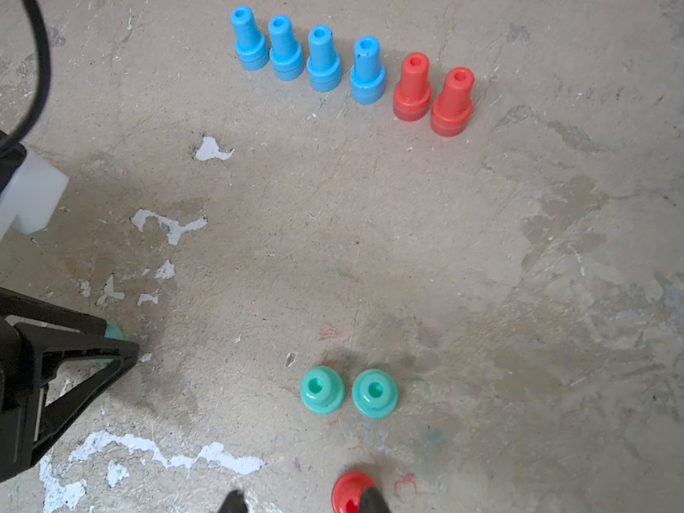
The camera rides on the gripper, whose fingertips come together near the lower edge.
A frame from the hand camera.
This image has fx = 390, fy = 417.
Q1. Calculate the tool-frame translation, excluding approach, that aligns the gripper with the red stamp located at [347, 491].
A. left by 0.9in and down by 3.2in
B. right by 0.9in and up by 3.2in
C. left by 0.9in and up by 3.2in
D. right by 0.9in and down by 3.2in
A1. D. right by 0.9in and down by 3.2in

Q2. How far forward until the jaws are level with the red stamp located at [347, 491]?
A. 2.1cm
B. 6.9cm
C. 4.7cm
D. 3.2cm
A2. B. 6.9cm

